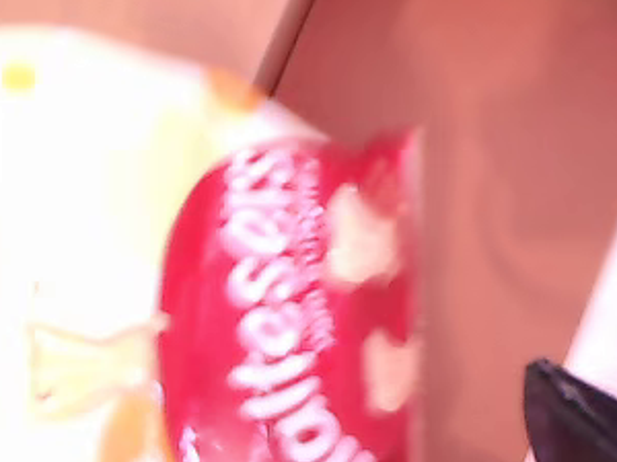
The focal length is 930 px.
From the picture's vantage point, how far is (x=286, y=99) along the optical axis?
0.29 metres

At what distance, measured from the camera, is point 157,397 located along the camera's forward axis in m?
0.19

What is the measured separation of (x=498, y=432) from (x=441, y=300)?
0.140 ft

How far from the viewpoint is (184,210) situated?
7.81 inches

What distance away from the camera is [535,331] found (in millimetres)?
294

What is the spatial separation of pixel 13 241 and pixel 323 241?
0.233 feet

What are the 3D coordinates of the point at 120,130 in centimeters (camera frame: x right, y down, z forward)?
(-3.9, -2.1, 19.0)

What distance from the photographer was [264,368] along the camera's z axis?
206mm

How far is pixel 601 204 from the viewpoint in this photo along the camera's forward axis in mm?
297

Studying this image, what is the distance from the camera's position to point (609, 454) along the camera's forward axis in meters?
0.11

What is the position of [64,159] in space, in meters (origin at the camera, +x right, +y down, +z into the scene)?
(-0.051, -0.015, 0.189)

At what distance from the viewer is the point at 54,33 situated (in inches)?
8.98

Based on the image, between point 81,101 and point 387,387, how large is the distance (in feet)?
0.35

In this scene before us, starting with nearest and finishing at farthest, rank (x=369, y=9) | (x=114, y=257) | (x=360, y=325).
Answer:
(x=114, y=257)
(x=360, y=325)
(x=369, y=9)

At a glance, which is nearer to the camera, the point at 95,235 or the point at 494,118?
the point at 95,235

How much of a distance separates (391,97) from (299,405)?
0.12 meters

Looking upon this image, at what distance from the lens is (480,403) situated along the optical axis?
11.49 inches

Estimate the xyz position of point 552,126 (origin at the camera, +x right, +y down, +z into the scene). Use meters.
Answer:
(0.075, -0.033, 0.297)

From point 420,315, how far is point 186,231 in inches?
4.47

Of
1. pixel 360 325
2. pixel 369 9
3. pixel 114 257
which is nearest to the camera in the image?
pixel 114 257

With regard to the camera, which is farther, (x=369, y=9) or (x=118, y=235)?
(x=369, y=9)

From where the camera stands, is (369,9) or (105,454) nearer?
(105,454)

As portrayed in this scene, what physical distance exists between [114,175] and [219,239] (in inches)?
1.11
